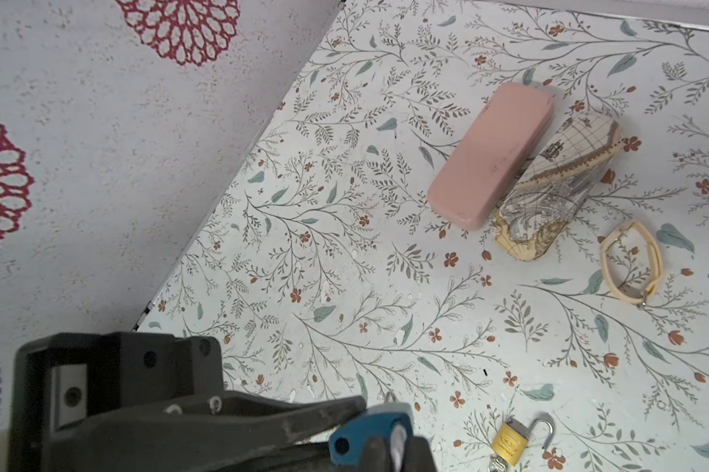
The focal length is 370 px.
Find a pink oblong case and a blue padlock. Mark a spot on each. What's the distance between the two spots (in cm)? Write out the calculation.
Pink oblong case: pixel (476, 177), depth ≈ 39.7 cm
Blue padlock: pixel (374, 425), depth ≈ 11.0 cm
Offset in the image plane ≈ 15.1 cm
Depth offset = 39.7 - 11.0 = 28.7 cm
Straight-line distance = √(offset in the image plane² + depth offset²) = √(15.1² + 28.7²) = 32.4 cm
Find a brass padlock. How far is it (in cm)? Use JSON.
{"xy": [513, 437], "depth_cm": 32.6}
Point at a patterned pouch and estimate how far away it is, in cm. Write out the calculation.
Location: (542, 203)
Edge pixels: (507, 251), (606, 115)
Size in the image = √((606 - 507)² + (251 - 115)²) = 168 px
Actual size ≈ 15.8 cm
Distance = focal length × actual size / size in the image = 370 × 15.8 / 168 = 34.8 cm
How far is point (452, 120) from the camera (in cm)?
47.3
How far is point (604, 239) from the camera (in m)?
0.358
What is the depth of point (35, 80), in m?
0.441
